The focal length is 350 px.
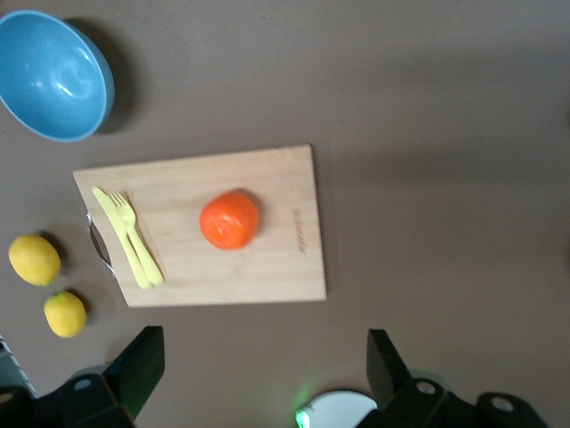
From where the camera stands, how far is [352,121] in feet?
1.394

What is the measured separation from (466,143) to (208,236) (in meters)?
0.340

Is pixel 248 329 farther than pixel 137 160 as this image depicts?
Yes

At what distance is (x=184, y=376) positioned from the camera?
658mm

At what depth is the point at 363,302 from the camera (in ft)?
1.779

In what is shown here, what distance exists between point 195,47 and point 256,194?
19.2cm

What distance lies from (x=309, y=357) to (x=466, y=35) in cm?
52.4

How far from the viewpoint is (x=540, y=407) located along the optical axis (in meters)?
0.607

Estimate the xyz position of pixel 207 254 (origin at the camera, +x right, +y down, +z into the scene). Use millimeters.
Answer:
(-119, 54, 513)

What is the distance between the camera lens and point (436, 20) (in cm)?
37.0

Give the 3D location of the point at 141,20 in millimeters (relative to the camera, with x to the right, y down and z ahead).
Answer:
(-170, -229, 396)

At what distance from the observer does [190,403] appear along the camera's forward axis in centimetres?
69.3

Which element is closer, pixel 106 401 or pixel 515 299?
pixel 106 401

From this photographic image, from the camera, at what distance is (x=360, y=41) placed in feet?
1.265

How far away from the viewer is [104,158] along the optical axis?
18.71 inches

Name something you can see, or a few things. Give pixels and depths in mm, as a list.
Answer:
- orange (231, 220): 416 mm

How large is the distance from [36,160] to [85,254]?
0.157 m

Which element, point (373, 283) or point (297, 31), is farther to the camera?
point (373, 283)
